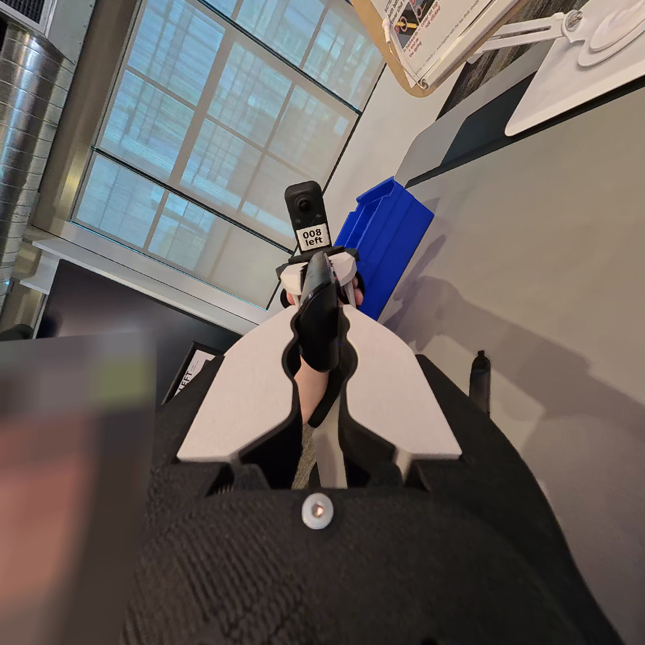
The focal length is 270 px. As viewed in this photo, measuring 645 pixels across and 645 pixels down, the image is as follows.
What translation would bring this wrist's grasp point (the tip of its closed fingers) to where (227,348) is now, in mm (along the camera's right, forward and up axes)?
(-552, 1433, -156)

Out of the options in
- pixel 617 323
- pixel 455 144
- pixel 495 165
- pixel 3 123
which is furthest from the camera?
pixel 3 123

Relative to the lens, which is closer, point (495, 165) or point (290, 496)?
point (290, 496)

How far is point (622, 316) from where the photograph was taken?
0.594ft

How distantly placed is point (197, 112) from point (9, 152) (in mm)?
1456

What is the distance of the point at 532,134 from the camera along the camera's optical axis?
0.334 m

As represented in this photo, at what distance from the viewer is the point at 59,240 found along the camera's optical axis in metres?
2.519

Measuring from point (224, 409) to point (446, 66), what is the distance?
41.0 cm

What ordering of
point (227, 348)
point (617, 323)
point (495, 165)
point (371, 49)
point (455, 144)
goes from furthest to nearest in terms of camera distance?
point (371, 49), point (227, 348), point (455, 144), point (495, 165), point (617, 323)

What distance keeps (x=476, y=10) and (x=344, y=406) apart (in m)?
0.386

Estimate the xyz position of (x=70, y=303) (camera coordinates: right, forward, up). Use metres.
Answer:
(-1.300, 1.393, 0.099)

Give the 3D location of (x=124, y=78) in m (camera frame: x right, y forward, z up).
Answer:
(-1.760, 2.404, 2.166)

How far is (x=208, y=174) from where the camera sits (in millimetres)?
2710

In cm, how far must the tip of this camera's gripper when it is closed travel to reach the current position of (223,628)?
11.9

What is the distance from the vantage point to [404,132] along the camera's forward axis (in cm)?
278.7

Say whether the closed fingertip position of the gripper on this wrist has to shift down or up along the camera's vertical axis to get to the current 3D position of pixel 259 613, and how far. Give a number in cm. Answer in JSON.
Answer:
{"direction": "down", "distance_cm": 4.8}

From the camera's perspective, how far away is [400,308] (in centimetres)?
45.1

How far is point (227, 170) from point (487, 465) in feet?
10.651

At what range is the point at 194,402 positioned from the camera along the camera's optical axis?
0.077 metres

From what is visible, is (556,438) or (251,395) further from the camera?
(556,438)

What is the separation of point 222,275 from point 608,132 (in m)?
3.073

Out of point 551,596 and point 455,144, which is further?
point 455,144

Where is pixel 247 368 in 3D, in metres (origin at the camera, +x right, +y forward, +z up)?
(-0.025, 0.089, -0.015)

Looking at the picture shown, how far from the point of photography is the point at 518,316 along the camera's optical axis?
0.821ft

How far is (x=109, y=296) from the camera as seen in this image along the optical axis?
1419 mm

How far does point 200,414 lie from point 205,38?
362.3 centimetres

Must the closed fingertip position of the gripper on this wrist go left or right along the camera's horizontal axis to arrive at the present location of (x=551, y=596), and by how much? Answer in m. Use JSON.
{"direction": "right", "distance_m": 0.035}
